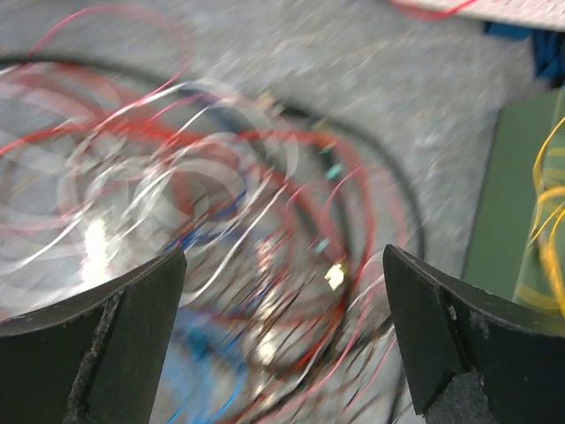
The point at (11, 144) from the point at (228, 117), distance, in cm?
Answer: 14.0 cm
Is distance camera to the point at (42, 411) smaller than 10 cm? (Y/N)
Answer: Y
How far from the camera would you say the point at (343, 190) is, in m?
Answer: 0.290 m
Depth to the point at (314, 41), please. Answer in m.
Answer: 0.278 m
